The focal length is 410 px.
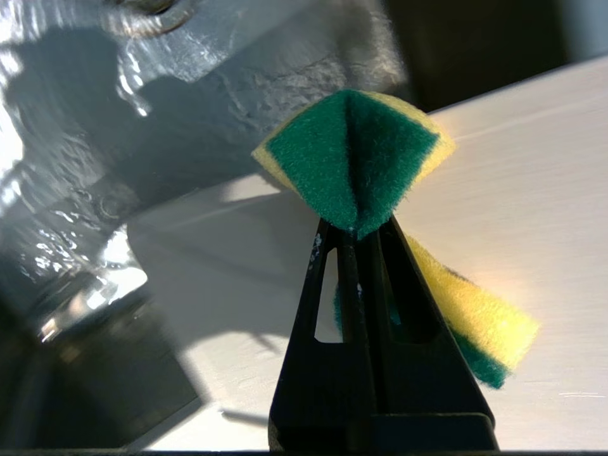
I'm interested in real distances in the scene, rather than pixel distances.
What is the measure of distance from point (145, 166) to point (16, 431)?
238mm

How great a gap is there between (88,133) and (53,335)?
187 mm

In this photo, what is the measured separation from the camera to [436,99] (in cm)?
47.9

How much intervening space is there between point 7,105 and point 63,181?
7.5 cm

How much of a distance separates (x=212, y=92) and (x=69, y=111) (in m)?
0.132

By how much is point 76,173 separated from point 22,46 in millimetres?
113

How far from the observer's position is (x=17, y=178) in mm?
372

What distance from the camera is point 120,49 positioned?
15.36 inches

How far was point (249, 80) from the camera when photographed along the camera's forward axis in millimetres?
444

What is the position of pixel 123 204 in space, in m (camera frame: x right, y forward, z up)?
(-0.173, 0.402, 0.022)

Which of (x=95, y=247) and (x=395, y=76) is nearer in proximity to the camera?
(x=95, y=247)

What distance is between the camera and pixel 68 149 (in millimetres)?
383

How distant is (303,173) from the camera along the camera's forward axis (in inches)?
4.45

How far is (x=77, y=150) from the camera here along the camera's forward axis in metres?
0.385

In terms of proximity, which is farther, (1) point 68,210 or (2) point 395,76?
(2) point 395,76

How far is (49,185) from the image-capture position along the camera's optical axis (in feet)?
1.251

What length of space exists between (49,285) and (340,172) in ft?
1.210

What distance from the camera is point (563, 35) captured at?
1.153 ft

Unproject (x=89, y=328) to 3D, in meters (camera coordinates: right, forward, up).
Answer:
(-0.199, 0.386, -0.093)

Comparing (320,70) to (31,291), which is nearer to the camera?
(31,291)

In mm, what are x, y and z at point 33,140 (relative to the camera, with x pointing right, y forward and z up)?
(-240, 373, 77)
